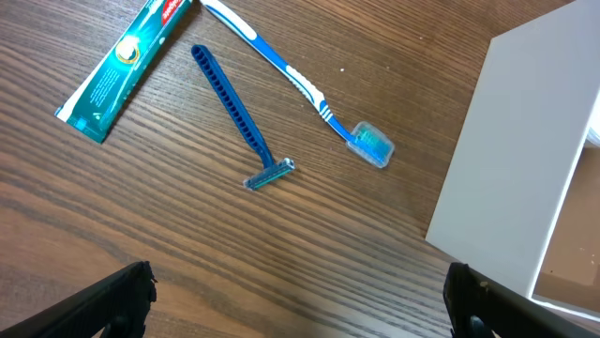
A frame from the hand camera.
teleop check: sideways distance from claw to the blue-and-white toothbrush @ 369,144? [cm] Right: 5.4 centimeters.
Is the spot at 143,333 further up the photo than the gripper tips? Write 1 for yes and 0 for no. 0.
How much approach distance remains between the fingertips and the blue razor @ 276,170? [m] 0.130 meters.
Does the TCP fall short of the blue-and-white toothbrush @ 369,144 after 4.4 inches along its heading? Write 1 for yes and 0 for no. 1
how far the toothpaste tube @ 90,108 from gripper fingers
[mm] 205 millimeters.
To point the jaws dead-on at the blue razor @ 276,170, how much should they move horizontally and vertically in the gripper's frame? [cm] Left: 1.8 centimeters / down: 2.7 centimeters.
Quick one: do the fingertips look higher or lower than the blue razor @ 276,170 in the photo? Lower.
